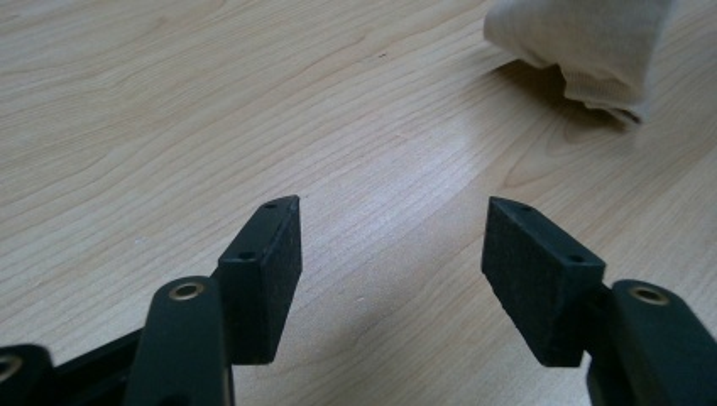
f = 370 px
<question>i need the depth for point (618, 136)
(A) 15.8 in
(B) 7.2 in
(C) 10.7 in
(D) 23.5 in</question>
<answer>(B)</answer>
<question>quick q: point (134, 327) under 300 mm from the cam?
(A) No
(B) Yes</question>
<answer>(B)</answer>
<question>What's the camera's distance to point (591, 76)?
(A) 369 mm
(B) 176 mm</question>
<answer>(B)</answer>
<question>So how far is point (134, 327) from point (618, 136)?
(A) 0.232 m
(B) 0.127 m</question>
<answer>(A)</answer>
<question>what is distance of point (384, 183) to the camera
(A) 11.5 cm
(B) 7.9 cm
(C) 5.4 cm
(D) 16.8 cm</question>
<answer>(D)</answer>
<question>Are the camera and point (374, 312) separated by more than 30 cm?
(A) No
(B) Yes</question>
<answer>(A)</answer>
